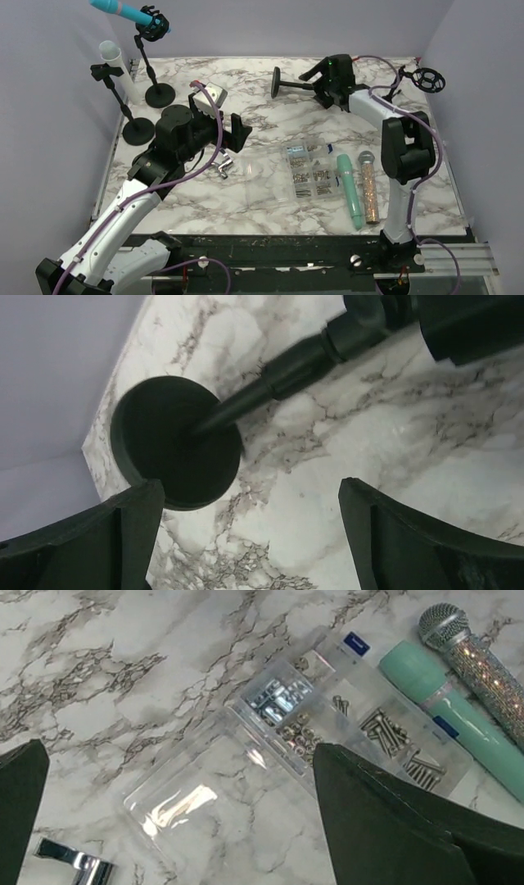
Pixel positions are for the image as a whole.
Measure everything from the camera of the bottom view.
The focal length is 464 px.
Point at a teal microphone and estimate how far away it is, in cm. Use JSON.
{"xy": [465, 728], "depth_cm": 45.4}
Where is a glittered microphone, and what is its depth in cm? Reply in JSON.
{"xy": [506, 710], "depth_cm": 47.9}
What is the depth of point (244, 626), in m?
0.513
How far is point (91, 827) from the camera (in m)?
0.399
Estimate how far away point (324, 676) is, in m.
0.496
